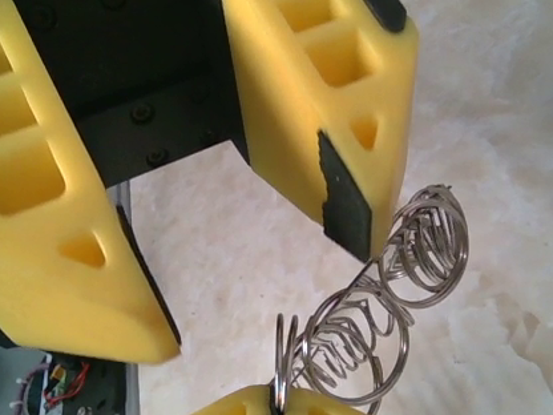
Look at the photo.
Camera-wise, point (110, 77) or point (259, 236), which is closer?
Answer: point (110, 77)
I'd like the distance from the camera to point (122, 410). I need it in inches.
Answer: 16.9
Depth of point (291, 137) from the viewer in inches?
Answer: 3.9
